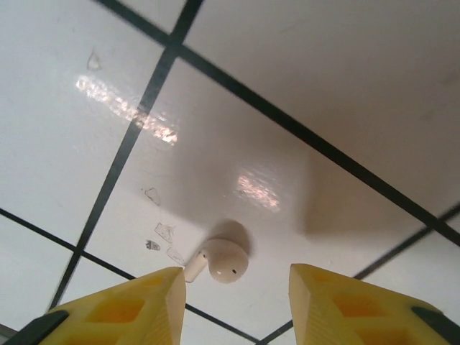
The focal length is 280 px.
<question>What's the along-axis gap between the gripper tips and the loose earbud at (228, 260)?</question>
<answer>1.2 centimetres</answer>
